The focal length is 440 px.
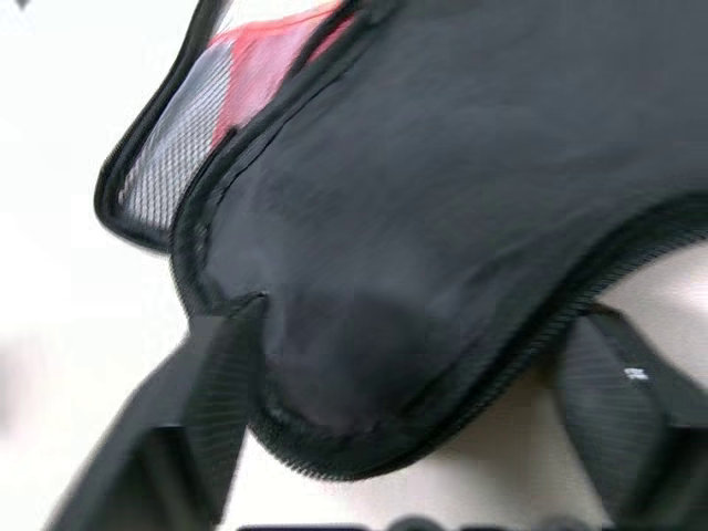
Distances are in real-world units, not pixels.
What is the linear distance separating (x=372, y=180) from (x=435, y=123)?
0.024 meters

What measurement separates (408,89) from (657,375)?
0.102 metres

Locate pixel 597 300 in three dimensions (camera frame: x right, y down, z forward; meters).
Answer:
(0.051, 0.007, 0.088)

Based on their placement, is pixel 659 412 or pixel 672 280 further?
pixel 672 280

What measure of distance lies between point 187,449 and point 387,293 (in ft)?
0.193

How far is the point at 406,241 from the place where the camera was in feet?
0.367

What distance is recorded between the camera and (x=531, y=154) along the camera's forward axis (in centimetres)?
10.8

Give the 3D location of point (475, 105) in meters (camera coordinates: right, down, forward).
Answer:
(0.035, -0.044, 0.121)

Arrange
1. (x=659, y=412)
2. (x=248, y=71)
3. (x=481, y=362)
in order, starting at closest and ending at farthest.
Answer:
(x=659, y=412) < (x=481, y=362) < (x=248, y=71)

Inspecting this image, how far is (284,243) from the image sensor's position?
13.3cm

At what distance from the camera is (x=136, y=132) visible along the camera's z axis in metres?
0.226

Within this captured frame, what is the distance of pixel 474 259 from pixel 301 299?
48mm

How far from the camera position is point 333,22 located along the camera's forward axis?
0.589ft

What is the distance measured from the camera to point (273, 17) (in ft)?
0.705

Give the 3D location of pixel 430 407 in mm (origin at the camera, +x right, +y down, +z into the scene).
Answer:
(17, 30, 92)

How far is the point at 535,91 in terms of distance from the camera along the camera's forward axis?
12.4 centimetres

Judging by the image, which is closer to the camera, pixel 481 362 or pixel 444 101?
pixel 481 362

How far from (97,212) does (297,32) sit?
0.439ft

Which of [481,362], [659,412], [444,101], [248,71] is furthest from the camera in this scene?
[248,71]

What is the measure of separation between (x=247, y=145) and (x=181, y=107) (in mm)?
81

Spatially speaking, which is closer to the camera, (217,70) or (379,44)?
(379,44)

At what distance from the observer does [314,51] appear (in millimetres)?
174

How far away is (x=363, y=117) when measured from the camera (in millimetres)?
138
